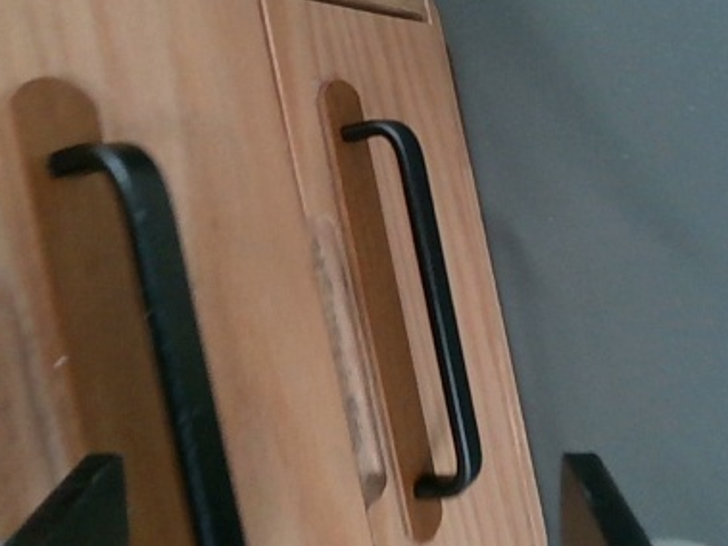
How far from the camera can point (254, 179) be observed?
26.8cm

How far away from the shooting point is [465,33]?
0.420 meters

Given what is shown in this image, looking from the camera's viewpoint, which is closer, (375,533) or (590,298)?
(375,533)

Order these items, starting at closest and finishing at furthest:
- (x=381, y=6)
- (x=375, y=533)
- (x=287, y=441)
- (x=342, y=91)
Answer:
(x=287, y=441)
(x=375, y=533)
(x=342, y=91)
(x=381, y=6)

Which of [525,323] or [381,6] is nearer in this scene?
[381,6]

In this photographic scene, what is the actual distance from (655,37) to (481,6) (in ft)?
0.326

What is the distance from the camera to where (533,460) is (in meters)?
0.453

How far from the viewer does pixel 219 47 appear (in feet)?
0.863

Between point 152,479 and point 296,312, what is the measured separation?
100 mm

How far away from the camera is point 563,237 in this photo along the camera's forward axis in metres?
0.415

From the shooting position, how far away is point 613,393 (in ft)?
1.376

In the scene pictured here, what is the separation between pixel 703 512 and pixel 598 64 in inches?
9.78

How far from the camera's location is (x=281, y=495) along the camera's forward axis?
0.261 metres

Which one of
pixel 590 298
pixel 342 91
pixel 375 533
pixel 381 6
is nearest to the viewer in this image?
pixel 375 533

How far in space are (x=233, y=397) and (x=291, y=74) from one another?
0.131 metres

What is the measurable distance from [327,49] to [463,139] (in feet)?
0.435

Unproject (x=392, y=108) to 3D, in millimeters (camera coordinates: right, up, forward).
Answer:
(15, 83, 367)

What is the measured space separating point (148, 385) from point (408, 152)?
0.575ft

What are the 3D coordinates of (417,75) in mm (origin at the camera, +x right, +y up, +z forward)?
(29, 107, 395)

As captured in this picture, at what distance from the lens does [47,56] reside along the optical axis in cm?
20.2

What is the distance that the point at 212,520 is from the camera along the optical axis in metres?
0.189

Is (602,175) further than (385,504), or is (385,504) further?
(602,175)

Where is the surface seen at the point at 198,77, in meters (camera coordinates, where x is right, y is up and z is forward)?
(-0.057, 0.067, 0.251)
